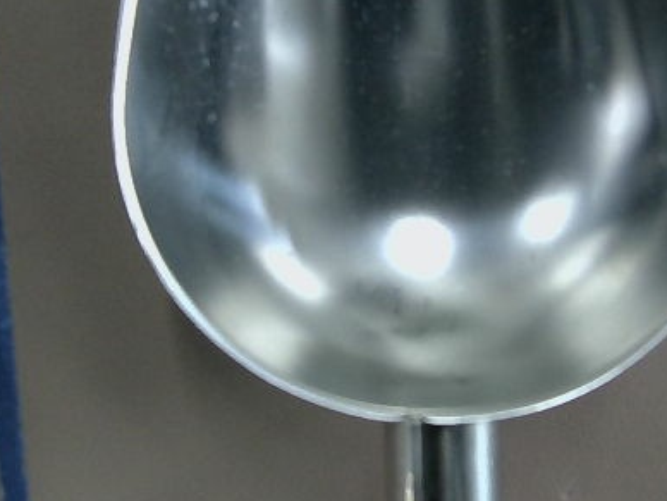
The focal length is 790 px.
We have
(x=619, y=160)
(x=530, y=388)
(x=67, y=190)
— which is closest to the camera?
(x=530, y=388)

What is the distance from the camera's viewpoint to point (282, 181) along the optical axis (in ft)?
0.481

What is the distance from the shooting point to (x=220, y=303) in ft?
0.419

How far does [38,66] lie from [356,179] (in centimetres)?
7.2

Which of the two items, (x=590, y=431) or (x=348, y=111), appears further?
(x=590, y=431)

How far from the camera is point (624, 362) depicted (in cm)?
13.2

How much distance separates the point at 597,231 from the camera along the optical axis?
14.6 cm

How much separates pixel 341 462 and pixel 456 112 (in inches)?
3.15

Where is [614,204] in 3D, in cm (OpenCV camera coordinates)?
(5.3, -0.9, 14.7)

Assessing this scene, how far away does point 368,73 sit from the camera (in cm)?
15.1

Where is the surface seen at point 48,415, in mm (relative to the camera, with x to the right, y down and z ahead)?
(-62, 36, 178)

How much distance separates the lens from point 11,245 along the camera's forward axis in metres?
0.173

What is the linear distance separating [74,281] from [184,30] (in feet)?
0.209

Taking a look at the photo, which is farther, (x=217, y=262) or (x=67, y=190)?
(x=67, y=190)

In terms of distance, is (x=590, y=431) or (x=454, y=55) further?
(x=590, y=431)

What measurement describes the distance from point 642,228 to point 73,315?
118 millimetres

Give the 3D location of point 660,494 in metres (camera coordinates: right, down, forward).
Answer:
(0.072, 0.054, 0.173)

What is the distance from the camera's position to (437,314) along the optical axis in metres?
0.142

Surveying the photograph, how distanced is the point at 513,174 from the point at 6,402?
0.391ft

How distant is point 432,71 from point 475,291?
0.043m

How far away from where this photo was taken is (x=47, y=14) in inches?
6.48

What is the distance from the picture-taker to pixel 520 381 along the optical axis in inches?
5.04

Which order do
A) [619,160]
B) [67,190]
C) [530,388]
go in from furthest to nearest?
[67,190]
[619,160]
[530,388]
